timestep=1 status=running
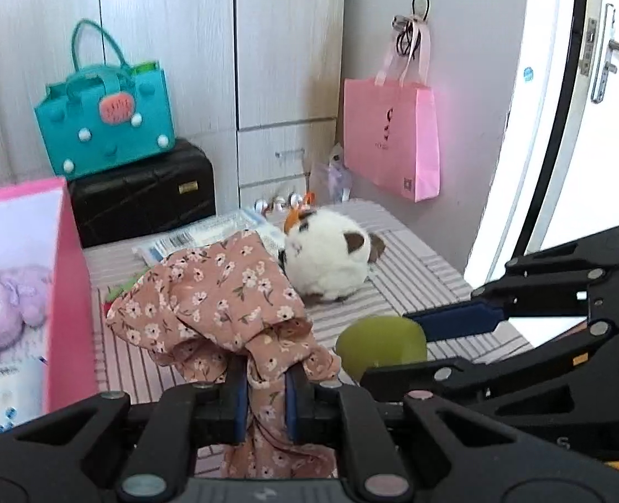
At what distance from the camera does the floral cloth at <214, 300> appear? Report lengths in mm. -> 136 mm
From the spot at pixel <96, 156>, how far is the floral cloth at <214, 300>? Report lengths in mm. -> 810 mm
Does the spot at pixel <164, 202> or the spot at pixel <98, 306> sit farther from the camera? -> the spot at pixel <164, 202>
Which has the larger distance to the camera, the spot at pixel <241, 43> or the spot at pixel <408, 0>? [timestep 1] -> the spot at pixel <241, 43>
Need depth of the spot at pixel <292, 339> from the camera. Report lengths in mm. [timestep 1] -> 134 mm
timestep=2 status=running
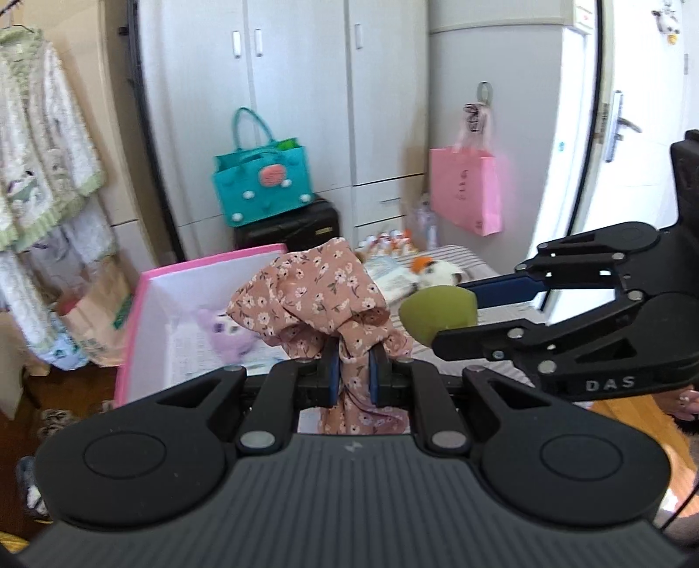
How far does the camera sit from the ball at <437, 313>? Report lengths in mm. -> 170 mm
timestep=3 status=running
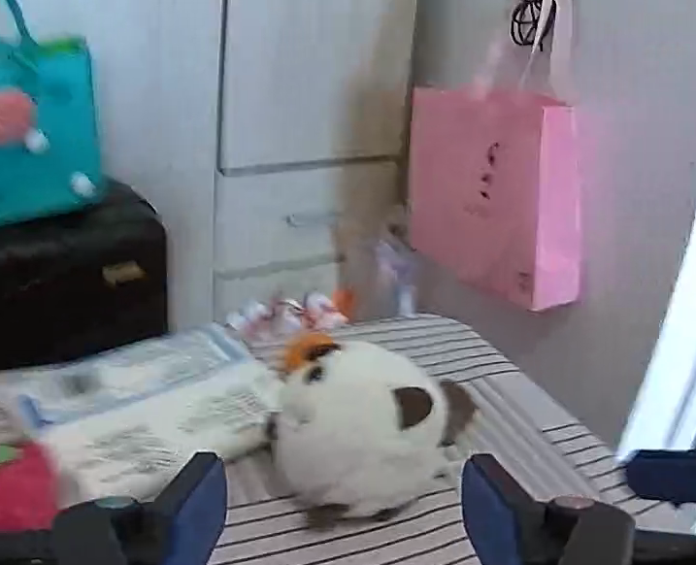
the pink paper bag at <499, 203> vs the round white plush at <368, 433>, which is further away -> the pink paper bag
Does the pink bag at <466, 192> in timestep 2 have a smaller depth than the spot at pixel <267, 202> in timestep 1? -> yes
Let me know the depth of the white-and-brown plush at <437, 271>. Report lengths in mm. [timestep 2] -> 427 mm
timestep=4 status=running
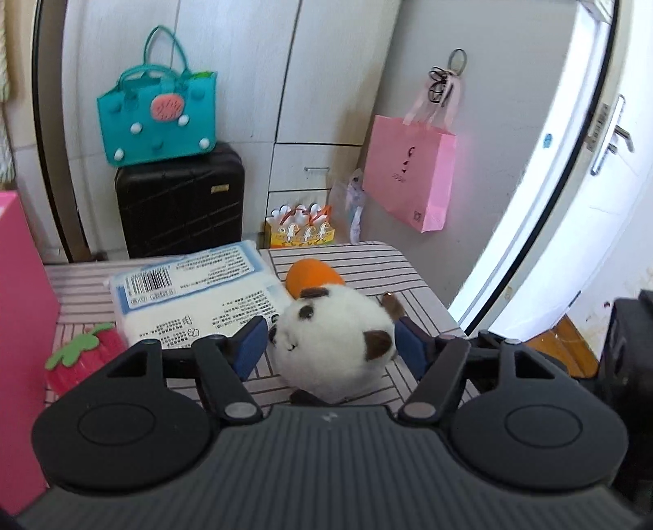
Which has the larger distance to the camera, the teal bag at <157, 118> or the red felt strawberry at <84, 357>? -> the teal bag
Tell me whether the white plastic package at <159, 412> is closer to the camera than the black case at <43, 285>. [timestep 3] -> yes
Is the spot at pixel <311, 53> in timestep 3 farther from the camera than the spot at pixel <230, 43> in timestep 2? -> yes
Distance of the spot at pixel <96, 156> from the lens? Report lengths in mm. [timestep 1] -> 790 mm
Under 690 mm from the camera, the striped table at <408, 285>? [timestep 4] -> yes
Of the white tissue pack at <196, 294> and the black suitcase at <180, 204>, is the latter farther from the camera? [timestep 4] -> yes
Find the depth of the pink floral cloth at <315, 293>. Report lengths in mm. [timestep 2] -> 139 mm
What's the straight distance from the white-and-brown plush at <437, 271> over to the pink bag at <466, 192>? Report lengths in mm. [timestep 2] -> 673 mm
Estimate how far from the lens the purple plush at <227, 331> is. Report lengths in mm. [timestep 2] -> 385 mm
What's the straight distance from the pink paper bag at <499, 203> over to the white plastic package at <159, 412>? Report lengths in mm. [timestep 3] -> 663 mm
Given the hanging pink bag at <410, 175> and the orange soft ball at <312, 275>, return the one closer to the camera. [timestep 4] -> the orange soft ball
